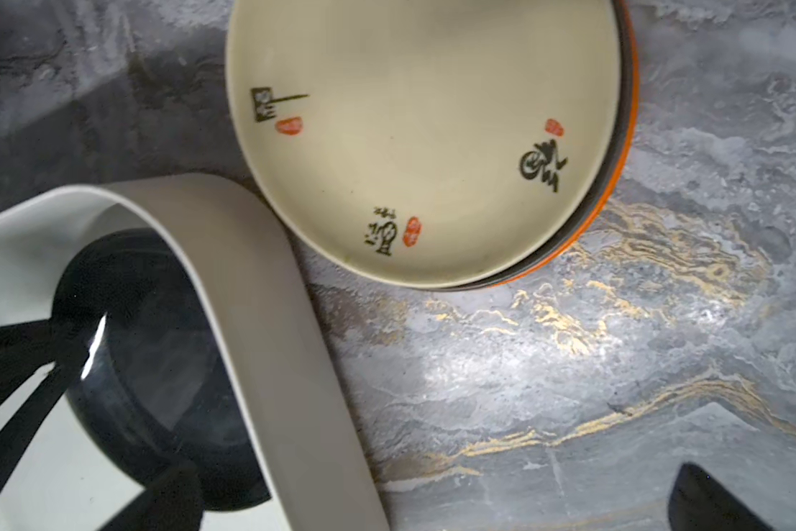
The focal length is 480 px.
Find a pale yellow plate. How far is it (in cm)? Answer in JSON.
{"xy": [426, 46], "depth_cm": 19.8}
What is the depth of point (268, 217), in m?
0.233
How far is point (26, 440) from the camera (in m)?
0.224
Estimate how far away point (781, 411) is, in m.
0.205
